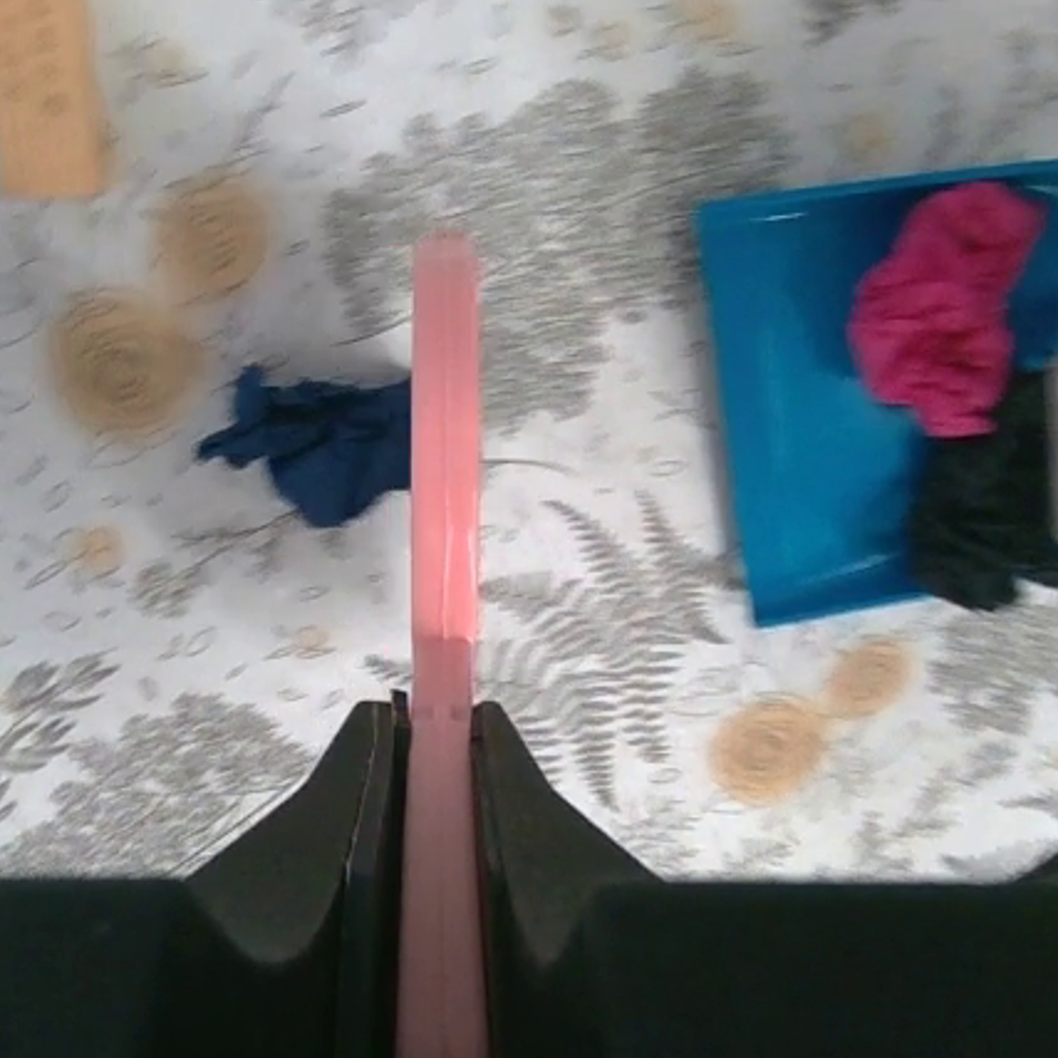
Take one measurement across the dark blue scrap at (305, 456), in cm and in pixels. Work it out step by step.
True span ≈ 3.6 cm
Edge pixels: (300, 512), (312, 381)
Span in the image = √((312 - 300)² + (512 - 381)²) = 132 px
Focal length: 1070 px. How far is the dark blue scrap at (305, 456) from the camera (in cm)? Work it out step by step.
Distance from the camera = focal length × true span / span in the image = 1070 × 3.6 / 132 = 29.2 cm
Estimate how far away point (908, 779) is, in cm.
37.5
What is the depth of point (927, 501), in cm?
31.2
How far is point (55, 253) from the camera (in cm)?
27.0
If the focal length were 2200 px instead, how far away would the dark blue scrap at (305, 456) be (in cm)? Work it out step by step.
Distance from the camera = focal length × true span / span in the image = 2200 × 3.6 / 132 = 60.0 cm
